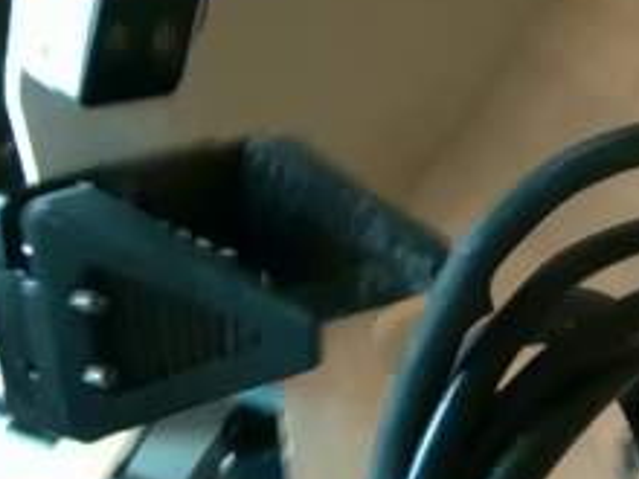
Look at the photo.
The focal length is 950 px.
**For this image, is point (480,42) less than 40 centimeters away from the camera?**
No

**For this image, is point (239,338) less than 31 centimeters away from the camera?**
Yes

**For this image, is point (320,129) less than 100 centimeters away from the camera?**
Yes

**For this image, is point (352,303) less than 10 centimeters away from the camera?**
No

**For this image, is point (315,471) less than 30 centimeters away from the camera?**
No

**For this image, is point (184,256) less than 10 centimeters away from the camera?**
No

